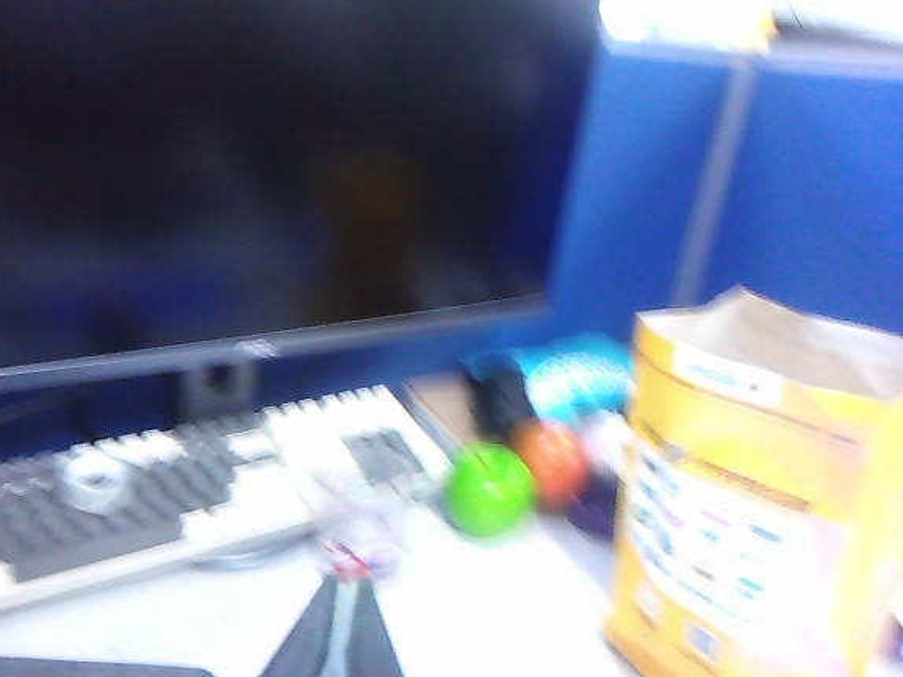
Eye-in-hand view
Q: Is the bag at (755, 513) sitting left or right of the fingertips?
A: right
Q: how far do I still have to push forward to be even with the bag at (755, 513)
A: 9.0 in
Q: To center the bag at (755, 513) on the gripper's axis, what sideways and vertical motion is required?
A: right: 7.7 in, down: 8.5 in
